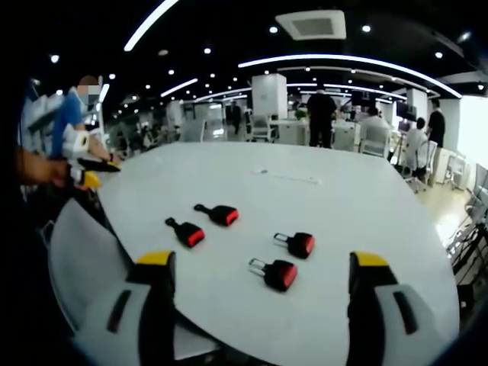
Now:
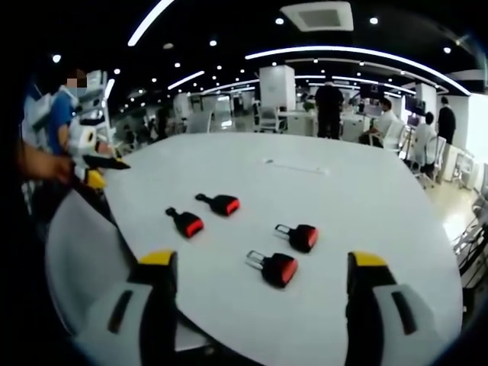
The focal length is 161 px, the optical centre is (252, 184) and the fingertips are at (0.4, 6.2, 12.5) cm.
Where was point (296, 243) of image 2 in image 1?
[295, 250]
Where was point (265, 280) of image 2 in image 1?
[267, 285]
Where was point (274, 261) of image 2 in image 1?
[275, 267]
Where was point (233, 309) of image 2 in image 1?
[238, 313]
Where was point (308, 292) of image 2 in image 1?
[308, 295]
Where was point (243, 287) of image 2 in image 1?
[246, 292]
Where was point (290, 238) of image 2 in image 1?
[288, 245]
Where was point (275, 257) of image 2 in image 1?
[276, 263]
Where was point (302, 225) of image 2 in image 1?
[299, 233]
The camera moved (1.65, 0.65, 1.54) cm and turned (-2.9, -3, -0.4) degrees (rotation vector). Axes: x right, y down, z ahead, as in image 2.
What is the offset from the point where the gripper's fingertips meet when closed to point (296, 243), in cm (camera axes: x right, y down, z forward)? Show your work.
Match in image 1: (295, 250)
Lens distortion: small
Without the rotation = (295, 250) rotated by (2.9, 3, 0.4) degrees = (303, 242)
Shift in x = 303 - 296 = 7 px, too small to triangulate
Estimated depth ≈ 27.9 cm
Right of the camera ≈ 8.4 cm
Down from the camera ≈ 11.1 cm
From the fingertips = (right, down, depth) - fingertips = (8.4, 11.1, 27.9) - (0.4, 6.2, 12.5) = (8.0, 4.9, 15.4) cm
Between the fingers? no
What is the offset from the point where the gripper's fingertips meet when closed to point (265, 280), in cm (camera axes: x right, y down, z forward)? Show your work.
Match in image 1: (267, 285)
Lens distortion: too large to triangulate
Estimated depth ≈ 23.2 cm
Right of the camera ≈ 2.1 cm
Down from the camera ≈ 15.9 cm
From the fingertips = (right, down, depth) - fingertips = (2.1, 15.9, 23.2) - (0.4, 6.2, 12.5) = (1.7, 9.7, 10.7) cm
Between the fingers? no
